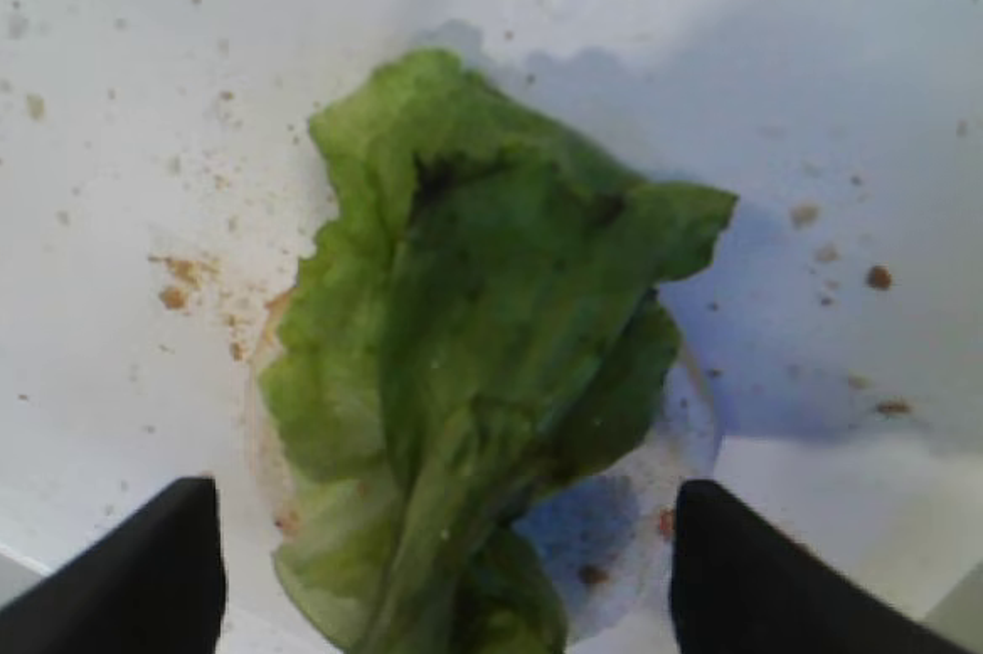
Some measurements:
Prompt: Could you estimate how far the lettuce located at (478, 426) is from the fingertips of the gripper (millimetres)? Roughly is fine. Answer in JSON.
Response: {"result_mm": 22}

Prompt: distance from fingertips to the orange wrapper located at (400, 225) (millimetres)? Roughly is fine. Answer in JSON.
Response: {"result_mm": null}

